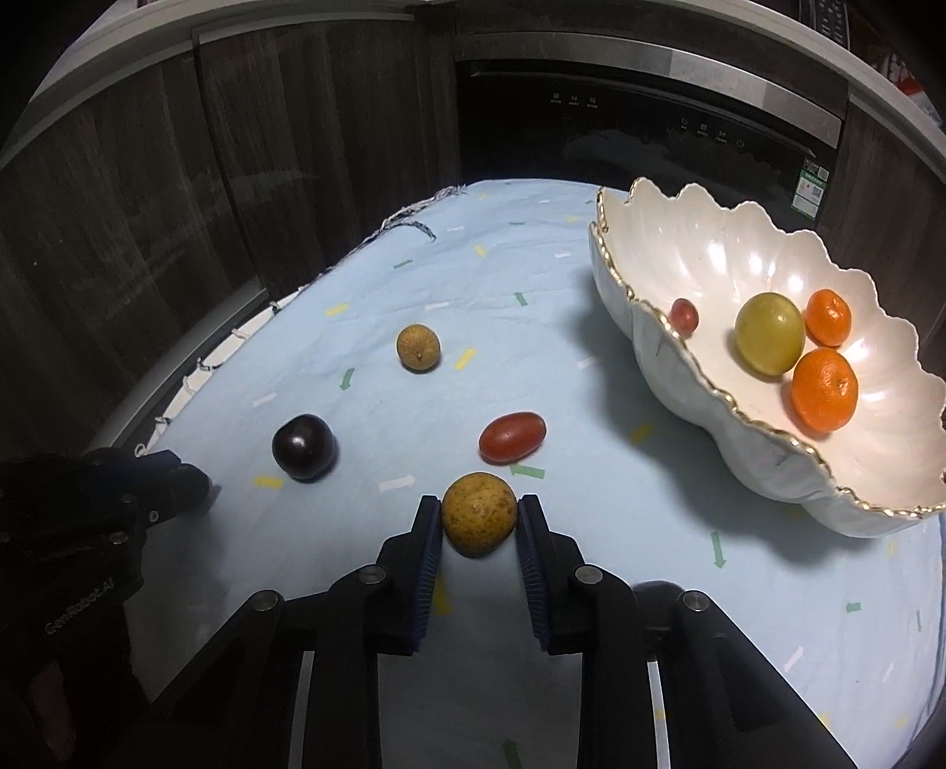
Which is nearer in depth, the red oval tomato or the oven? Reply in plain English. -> the red oval tomato
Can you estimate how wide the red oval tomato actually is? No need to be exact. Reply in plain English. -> It's about 0.02 m across.
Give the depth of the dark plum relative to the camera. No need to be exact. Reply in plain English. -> Somewhere near 0.14 m.
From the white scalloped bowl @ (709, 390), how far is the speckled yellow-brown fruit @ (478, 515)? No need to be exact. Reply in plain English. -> About 0.08 m, straight-line.
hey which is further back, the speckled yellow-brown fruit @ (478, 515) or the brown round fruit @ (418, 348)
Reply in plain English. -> I think the brown round fruit.
